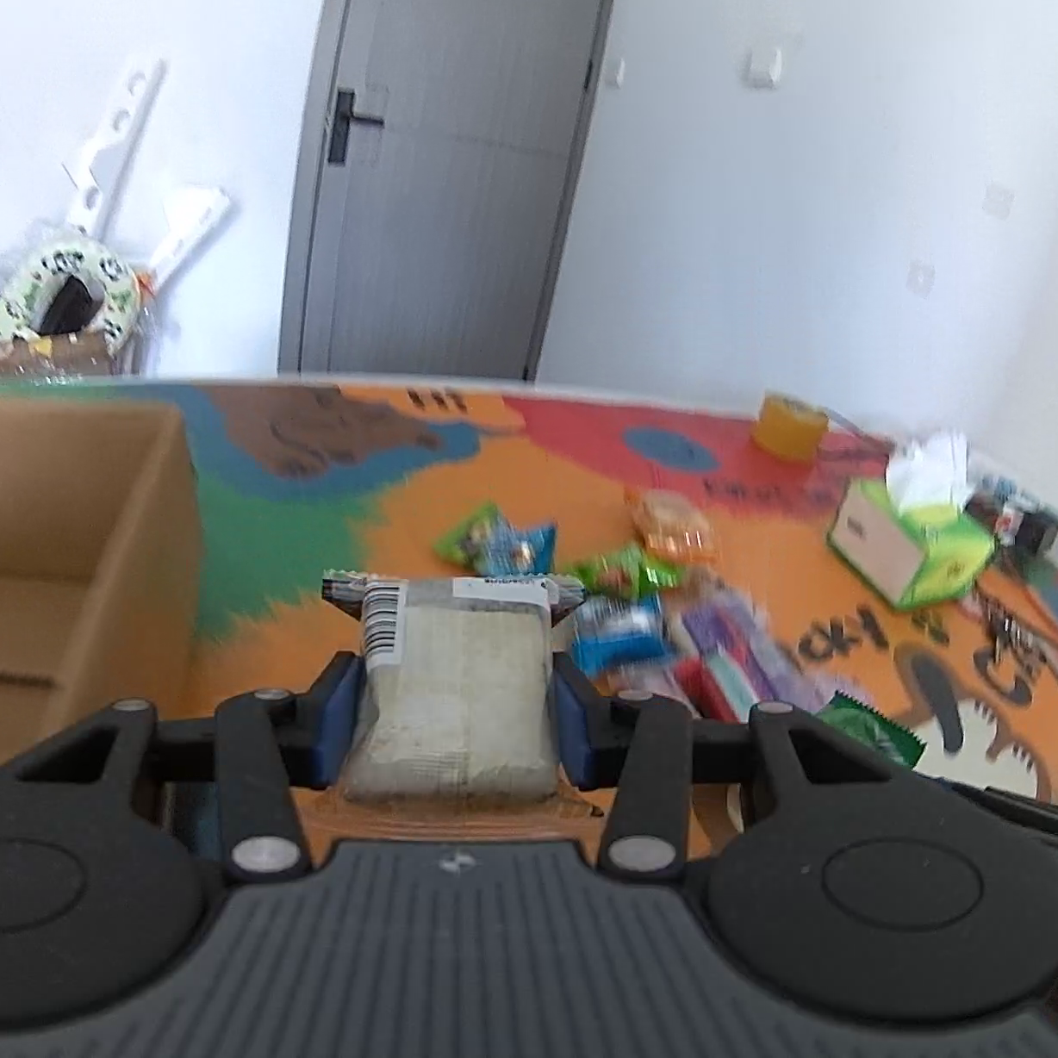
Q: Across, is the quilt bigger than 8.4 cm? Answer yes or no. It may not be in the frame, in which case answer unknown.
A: unknown
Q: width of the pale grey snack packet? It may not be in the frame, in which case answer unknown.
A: Approximately 3.6 cm
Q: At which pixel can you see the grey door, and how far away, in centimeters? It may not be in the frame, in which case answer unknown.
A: (x=445, y=154), 170.8 cm
